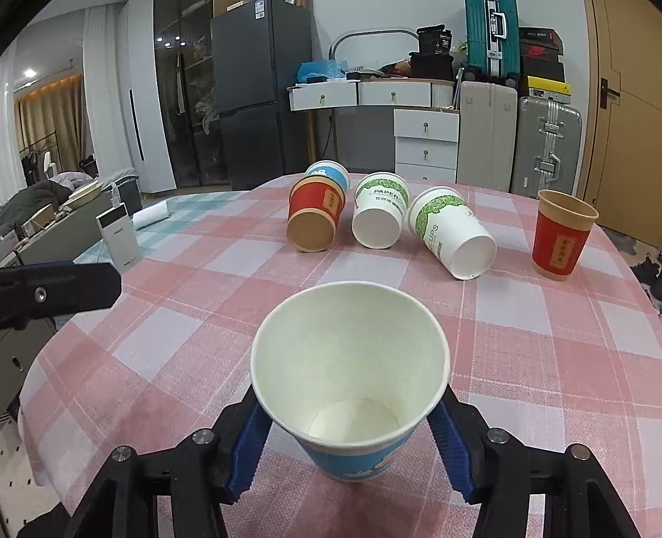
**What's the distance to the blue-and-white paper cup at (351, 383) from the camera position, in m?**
0.152

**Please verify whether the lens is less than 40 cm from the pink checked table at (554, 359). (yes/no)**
Yes

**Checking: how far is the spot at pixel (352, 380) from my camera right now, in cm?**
15.2

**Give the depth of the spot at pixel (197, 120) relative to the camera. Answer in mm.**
2158

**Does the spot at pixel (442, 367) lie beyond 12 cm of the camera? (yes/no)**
No

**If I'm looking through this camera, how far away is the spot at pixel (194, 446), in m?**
0.067

